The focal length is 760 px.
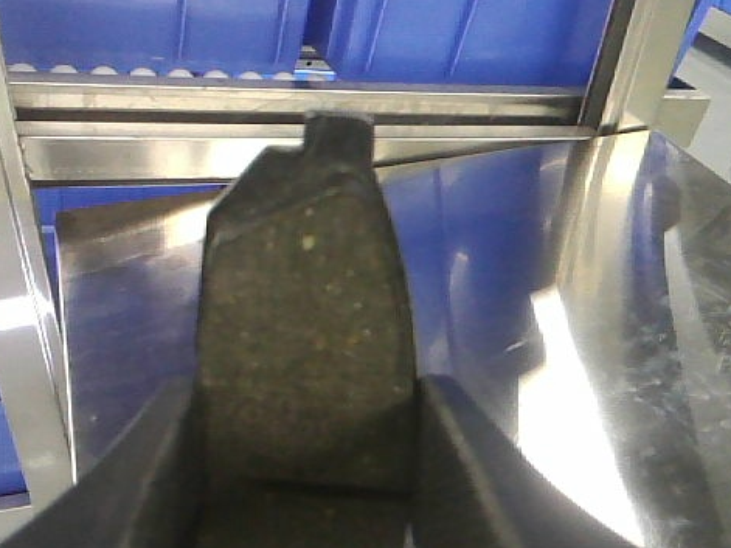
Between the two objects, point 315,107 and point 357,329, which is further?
point 315,107

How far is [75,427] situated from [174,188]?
277 mm

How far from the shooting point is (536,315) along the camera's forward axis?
56.9 cm

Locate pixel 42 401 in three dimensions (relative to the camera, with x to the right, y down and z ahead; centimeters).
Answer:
(-31.1, 12.3, 72.5)

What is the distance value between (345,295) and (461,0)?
0.706 m

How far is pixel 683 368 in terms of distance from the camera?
1.764 ft

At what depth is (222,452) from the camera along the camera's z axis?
0.112 metres

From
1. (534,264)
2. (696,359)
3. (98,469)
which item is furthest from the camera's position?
(534,264)

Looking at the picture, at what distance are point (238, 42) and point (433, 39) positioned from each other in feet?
0.647

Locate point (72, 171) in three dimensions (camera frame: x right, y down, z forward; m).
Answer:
(-0.244, -0.085, 0.618)

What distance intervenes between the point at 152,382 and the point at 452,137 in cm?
42.3

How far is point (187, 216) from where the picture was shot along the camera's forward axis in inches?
24.87

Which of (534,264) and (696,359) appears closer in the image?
(696,359)

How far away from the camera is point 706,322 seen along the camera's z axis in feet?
1.906

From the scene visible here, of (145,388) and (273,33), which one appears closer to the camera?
(145,388)

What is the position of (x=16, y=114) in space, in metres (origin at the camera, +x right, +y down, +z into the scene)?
(-0.287, -0.131, 0.608)

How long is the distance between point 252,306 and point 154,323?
434mm

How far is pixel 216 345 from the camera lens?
11.0 cm

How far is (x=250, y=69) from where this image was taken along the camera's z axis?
762mm

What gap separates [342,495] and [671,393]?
1.480 ft

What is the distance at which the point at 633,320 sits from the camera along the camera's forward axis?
22.60 inches

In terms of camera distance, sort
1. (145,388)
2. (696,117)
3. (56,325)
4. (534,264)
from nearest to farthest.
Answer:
1. (145,388)
2. (534,264)
3. (56,325)
4. (696,117)

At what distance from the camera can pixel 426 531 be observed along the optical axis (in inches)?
4.31
